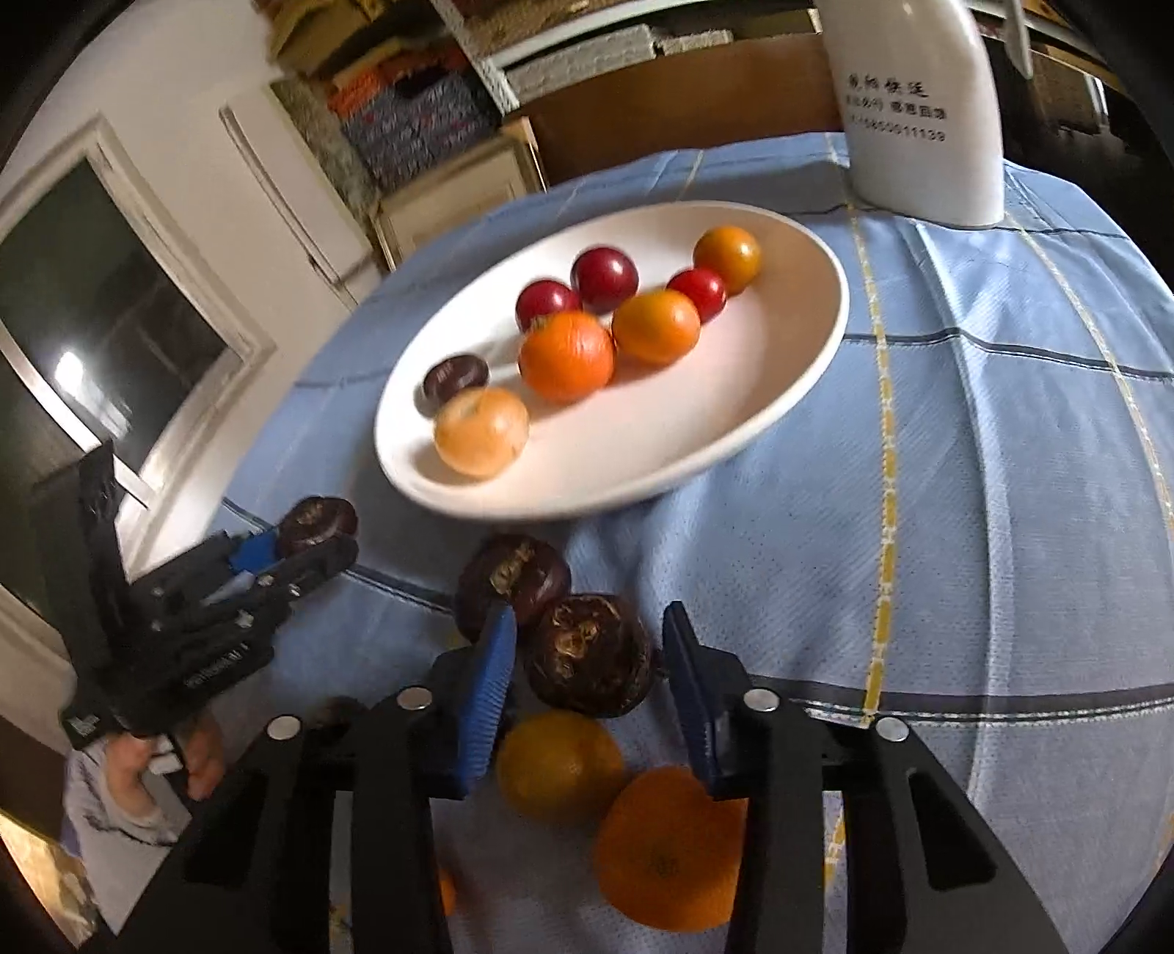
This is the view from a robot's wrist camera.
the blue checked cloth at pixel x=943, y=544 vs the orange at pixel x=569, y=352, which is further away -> orange
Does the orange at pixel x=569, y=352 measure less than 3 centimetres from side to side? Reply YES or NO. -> NO
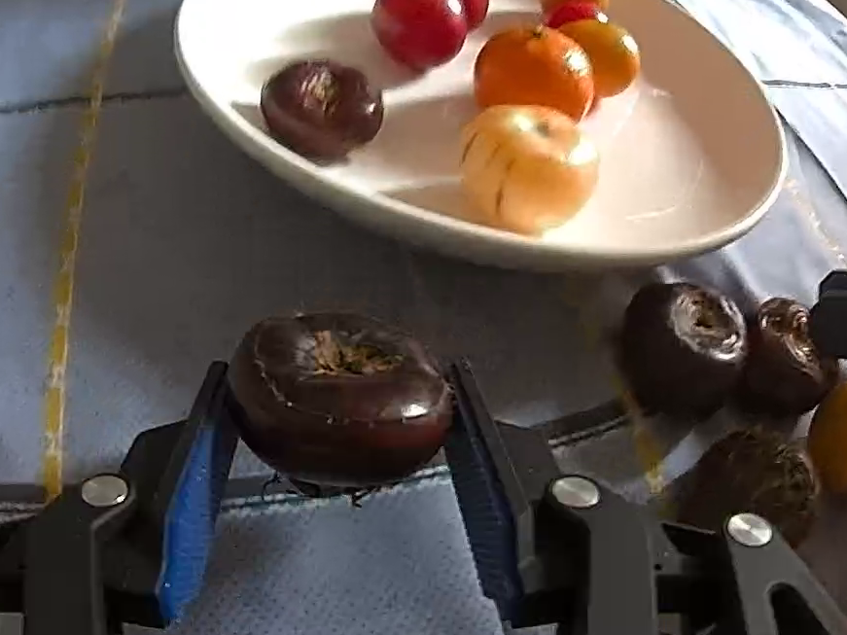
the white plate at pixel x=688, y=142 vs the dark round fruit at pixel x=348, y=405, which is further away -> white plate
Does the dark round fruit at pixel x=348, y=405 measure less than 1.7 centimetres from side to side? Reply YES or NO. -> NO
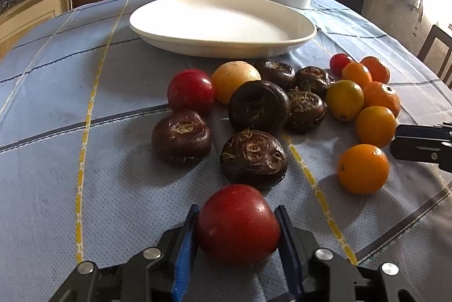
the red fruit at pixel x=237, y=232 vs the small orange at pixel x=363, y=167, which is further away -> small orange
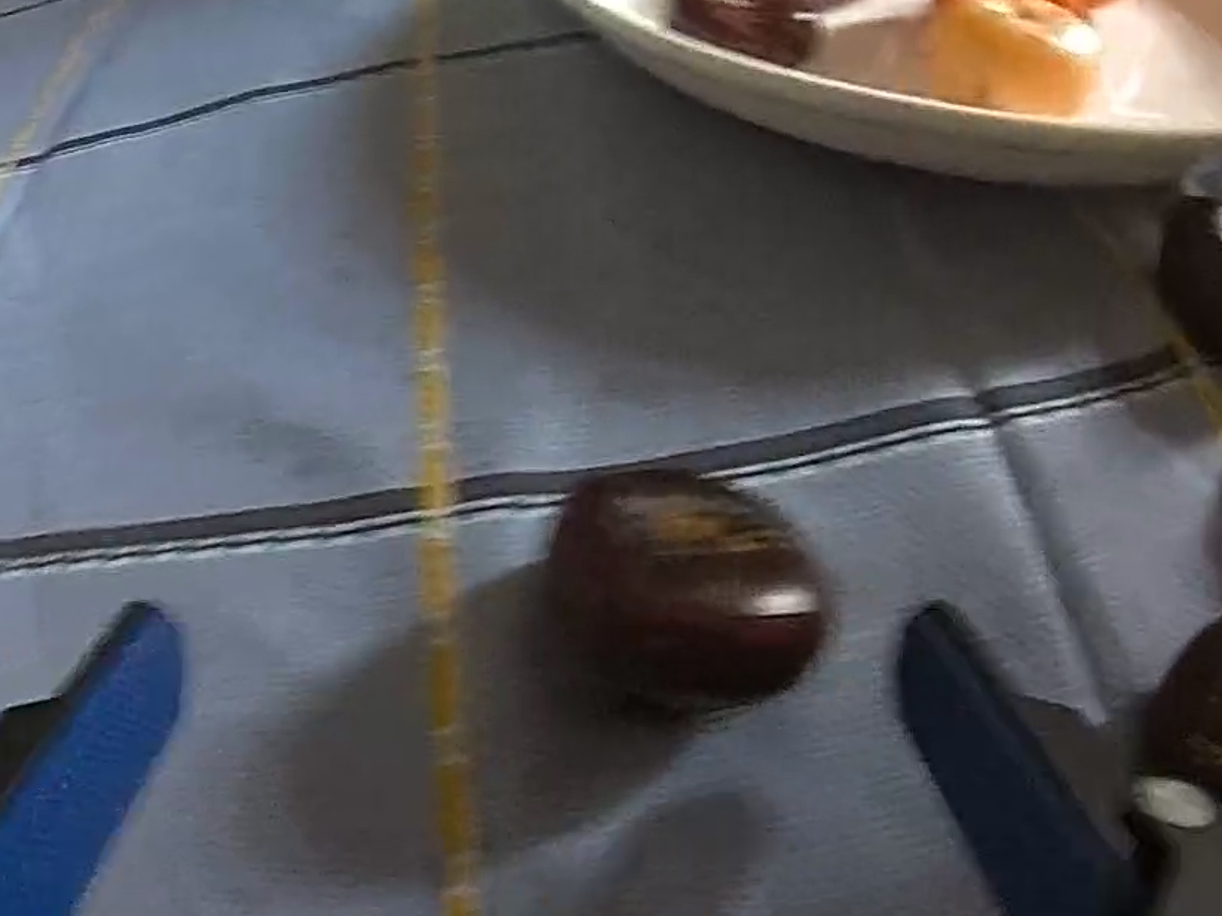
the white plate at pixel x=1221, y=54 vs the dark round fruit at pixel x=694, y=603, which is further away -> white plate
